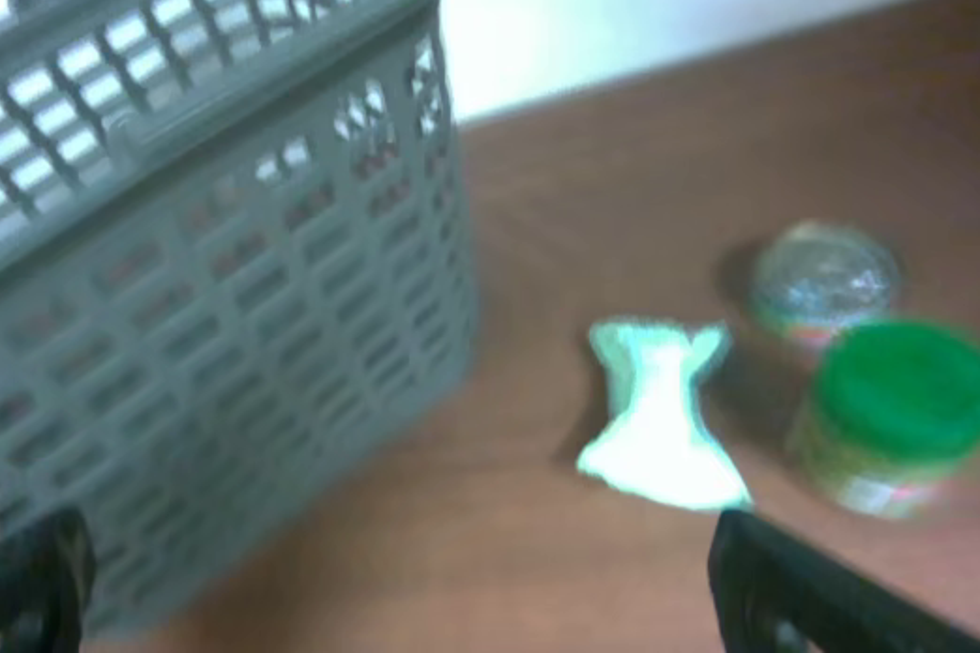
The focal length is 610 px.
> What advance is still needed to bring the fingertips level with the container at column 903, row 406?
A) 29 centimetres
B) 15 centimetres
B
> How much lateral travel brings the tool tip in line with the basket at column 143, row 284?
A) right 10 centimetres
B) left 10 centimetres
B
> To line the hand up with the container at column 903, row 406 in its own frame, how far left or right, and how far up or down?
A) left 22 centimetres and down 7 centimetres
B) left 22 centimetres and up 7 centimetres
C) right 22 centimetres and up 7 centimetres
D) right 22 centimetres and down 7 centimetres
D
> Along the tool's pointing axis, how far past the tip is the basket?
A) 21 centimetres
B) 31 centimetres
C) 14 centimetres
C
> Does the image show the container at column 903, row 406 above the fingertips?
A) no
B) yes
B
